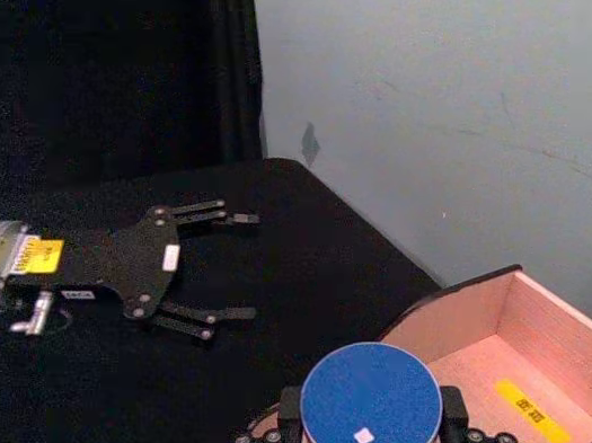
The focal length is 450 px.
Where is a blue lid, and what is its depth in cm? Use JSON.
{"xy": [371, 404], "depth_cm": 14.7}
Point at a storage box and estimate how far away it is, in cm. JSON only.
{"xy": [541, 375], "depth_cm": 28.2}
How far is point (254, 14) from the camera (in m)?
0.783
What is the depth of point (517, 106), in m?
0.353
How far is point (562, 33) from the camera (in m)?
0.304
